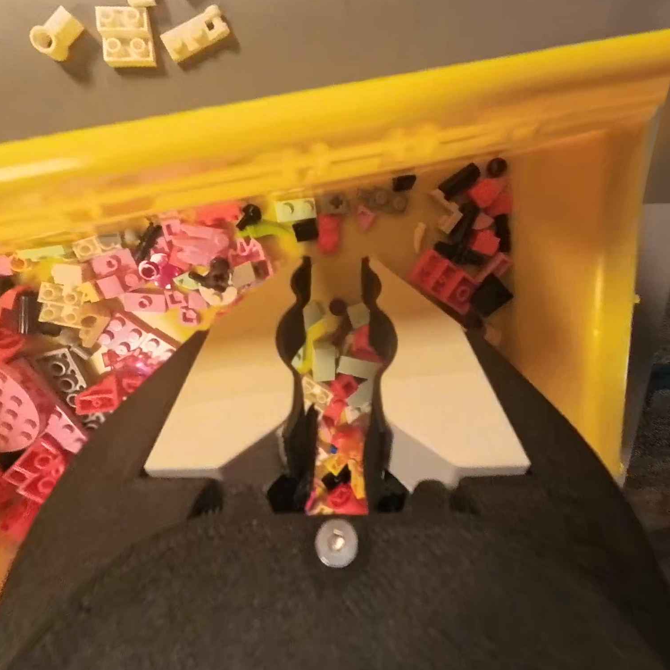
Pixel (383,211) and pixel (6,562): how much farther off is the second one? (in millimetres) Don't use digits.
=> Forty-three millimetres.
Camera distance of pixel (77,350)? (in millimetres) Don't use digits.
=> One hundred fifty-three millimetres.
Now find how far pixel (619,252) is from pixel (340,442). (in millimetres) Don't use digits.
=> One hundred thirty-five millimetres.
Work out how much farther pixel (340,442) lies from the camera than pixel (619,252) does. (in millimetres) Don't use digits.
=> Sixty-five millimetres.
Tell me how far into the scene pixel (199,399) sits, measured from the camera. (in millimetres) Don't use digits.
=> Seventy-eight millimetres.
